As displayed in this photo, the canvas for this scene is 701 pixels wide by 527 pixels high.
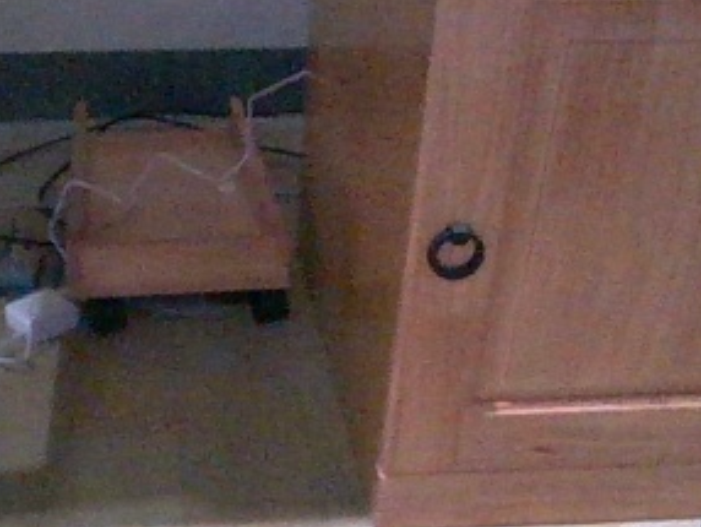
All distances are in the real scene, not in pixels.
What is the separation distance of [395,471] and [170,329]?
0.412 m

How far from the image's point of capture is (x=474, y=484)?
2.740 ft

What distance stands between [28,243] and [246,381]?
0.440 metres

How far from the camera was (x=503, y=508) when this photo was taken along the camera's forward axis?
85.2 cm

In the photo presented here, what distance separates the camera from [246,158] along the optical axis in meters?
1.346

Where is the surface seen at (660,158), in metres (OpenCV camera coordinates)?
(0.217, -0.074, 0.730)

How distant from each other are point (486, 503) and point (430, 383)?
0.137 m

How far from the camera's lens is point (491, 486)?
83.9 cm

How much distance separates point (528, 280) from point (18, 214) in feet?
2.872

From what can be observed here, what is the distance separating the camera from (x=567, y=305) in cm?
77.3

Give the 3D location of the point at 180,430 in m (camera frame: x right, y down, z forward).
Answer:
(-0.172, 0.168, 0.964)

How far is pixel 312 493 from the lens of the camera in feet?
2.945

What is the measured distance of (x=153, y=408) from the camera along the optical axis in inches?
39.14

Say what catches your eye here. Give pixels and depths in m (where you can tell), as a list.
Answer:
- low wooden trolley (175, 216)
- cabinet door (663, 170): 0.735 m

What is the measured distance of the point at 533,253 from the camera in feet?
2.449
